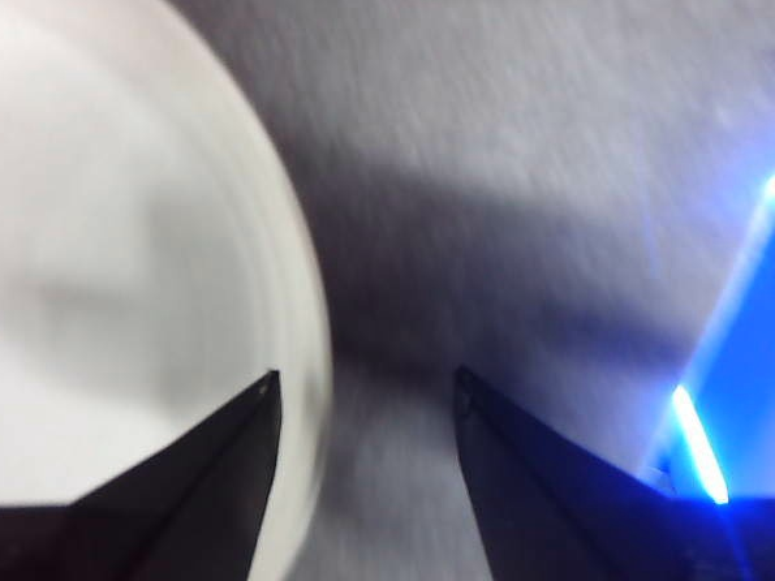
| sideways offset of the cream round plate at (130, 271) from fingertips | left by 6 centimeters |
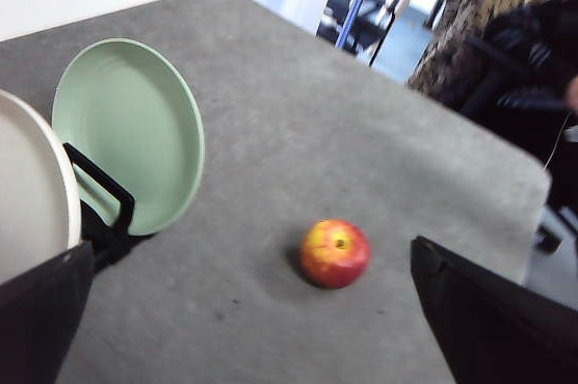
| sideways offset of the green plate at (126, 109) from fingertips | left by 13 centimeters |
